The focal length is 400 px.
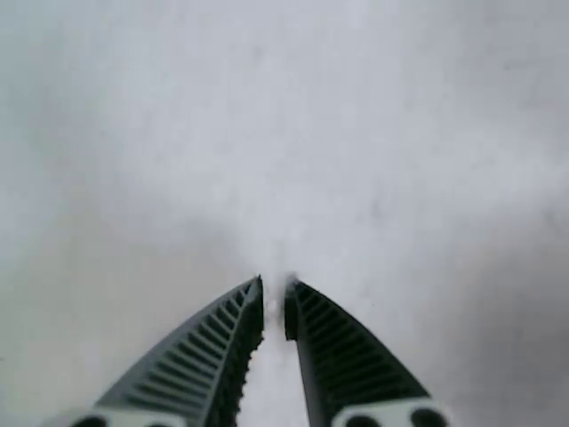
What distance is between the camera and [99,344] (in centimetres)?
15.6

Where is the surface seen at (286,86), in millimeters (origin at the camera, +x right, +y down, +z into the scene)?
(1, -54, 171)

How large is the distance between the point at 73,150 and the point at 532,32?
0.663 feet

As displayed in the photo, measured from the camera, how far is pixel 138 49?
176mm

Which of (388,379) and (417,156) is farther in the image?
(417,156)

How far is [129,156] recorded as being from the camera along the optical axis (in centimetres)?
16.8

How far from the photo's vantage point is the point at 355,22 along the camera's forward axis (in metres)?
0.175

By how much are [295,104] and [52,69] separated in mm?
108

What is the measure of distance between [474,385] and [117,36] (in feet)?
0.671

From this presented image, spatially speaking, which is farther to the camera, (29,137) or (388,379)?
(29,137)

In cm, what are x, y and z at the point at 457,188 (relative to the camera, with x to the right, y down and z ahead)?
(7.0, -1.0, 16.3)

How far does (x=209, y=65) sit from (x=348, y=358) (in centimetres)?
13.4

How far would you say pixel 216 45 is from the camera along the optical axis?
0.175 meters

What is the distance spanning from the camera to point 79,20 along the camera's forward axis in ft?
0.589

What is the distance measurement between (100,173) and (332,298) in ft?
0.354

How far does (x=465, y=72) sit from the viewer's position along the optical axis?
0.557 feet

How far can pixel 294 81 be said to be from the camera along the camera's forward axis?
171 mm

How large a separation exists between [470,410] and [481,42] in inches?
5.86

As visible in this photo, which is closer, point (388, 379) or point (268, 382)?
point (388, 379)

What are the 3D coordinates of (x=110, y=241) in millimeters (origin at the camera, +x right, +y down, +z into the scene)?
(-70, 11, 162)

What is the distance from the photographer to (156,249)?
161 mm
